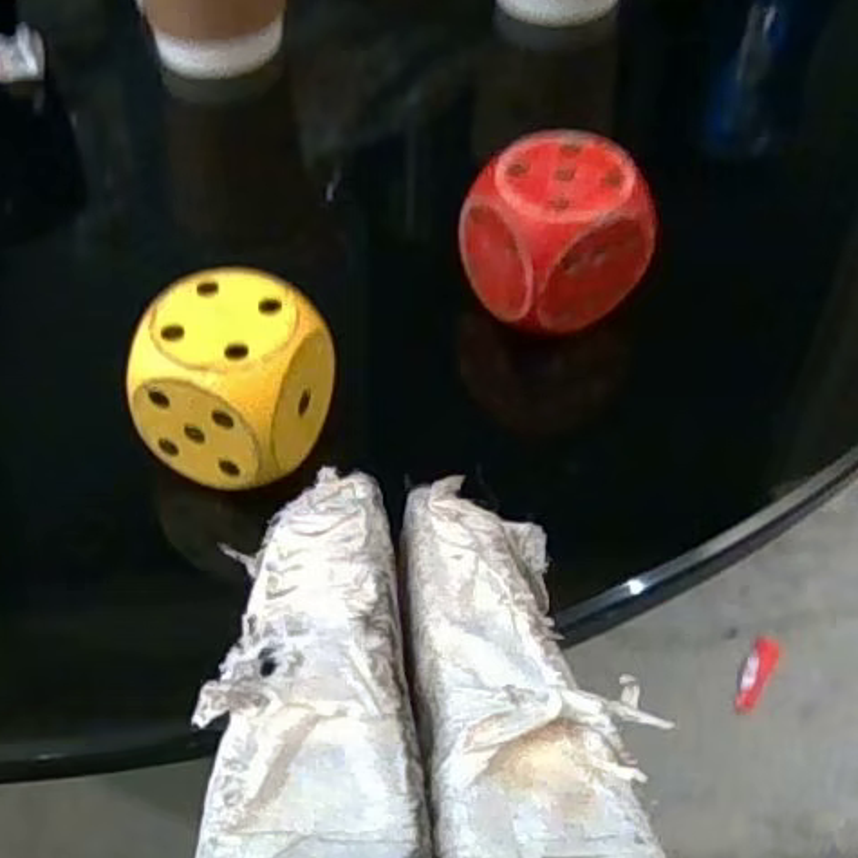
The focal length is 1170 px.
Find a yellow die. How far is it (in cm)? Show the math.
Pixel: (235, 347)
Edges: (230, 268), (230, 488)
Span in the image = 488 - 268 = 220 px
Real span ≈ 6.8 cm
Depth = focal length · real span / span in the image = 1170 · 6.8 / 220 = 36.2 cm
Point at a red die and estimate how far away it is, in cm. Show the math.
Pixel: (555, 230)
Edges: (558, 130), (558, 331)
Span in the image = 331 - 130 = 201 px
Real span ≈ 6.7 cm
Depth = focal length · real span / span in the image = 1170 · 6.7 / 201 = 39.0 cm
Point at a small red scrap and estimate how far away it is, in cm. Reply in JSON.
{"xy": [764, 654], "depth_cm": 82.5}
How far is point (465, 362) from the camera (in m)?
0.41
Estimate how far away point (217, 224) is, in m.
0.46
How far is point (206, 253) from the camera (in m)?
0.45
